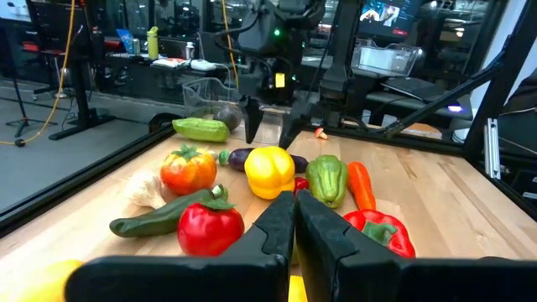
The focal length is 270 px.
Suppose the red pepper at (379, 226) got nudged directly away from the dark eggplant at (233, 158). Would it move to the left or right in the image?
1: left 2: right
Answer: 2: right
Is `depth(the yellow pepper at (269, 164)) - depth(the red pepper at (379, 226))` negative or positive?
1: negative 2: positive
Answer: 2: positive
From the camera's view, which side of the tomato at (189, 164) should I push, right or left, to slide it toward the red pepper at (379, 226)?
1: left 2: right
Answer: 1: left
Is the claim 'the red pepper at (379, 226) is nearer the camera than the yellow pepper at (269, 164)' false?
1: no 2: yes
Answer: 1: no
